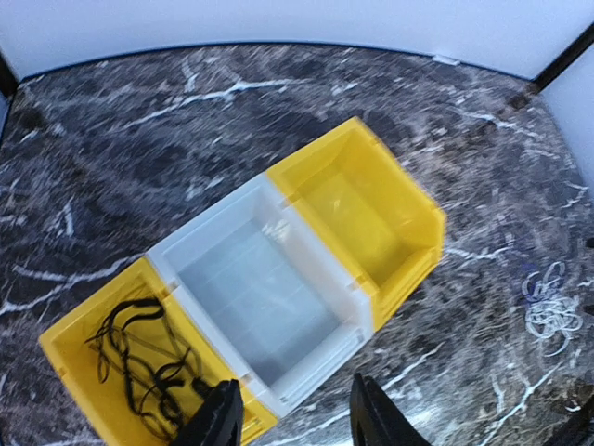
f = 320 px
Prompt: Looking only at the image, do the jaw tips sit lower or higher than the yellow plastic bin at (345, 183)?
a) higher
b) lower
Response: b)

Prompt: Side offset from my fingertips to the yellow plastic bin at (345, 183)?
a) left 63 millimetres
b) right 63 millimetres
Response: b)

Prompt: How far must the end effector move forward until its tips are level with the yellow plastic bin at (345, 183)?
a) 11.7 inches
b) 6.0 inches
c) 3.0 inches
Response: a)

